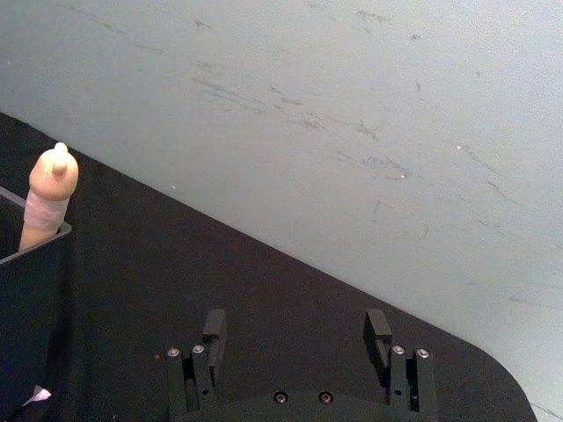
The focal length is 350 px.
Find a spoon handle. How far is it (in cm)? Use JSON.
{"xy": [48, 198], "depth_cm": 14.6}
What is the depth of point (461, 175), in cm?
37.0
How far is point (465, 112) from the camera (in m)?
0.347
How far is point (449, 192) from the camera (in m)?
0.379
